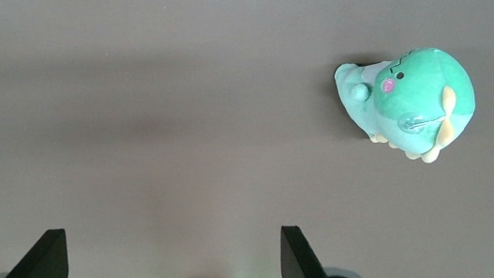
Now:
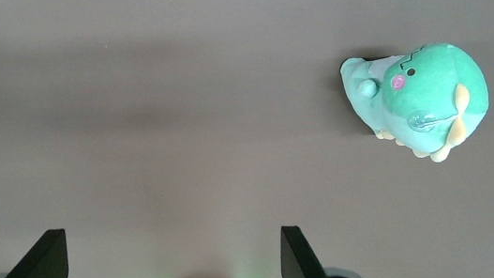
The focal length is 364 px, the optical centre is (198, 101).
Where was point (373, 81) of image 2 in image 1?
[365, 85]
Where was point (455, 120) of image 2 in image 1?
[443, 121]
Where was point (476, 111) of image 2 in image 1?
[463, 112]
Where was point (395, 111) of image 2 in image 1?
[386, 113]
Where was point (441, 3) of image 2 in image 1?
[430, 10]
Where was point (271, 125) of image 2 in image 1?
[268, 130]
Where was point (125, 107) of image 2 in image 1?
[125, 113]
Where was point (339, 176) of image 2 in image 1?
[336, 179]
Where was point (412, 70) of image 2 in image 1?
[401, 74]
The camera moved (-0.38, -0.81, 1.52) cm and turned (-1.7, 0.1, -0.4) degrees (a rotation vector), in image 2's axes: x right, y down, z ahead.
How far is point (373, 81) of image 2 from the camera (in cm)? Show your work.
Match in image 1: (365, 85)
Lens distortion: small
Corrected for the turn = (365, 85) rotated by (1.7, -0.1, 0.4) degrees = (365, 75)
Disparity in x = 365 − 373 = -8 px, too small to triangulate
Estimated depth ≈ 46.2 cm
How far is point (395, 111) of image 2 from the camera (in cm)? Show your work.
Match in image 1: (386, 113)
Lens distortion: small
Corrected for the turn = (386, 113) rotated by (1.7, -0.1, 0.4) degrees = (385, 103)
Disparity in x = 385 − 395 = -10 px
Pixels from centre = 385 − 198 = 187 px
Depth = (focal length × move right − pixels from centre × move ahead) ÷ disparity = (364 × (-0.38) − 187 × 1.52) ÷ (-10) = (-138.32 − 284.24) ÷ (-10) = -422.56 ÷ (-10) = 42.3 cm
